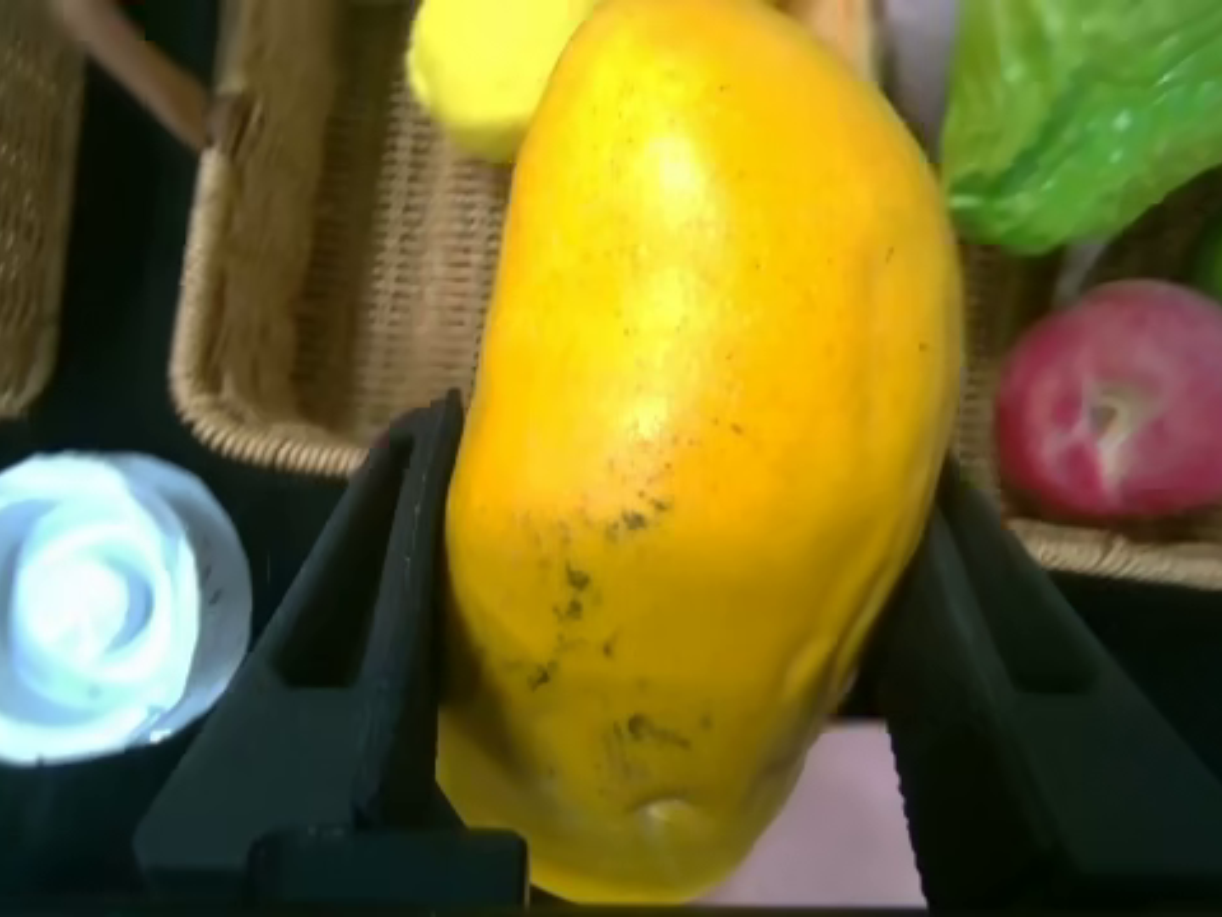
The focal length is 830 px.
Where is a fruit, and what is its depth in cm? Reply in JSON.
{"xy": [698, 436], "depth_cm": 8.4}
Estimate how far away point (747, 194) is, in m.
0.08
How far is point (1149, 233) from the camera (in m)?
0.27
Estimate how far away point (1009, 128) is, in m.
0.20
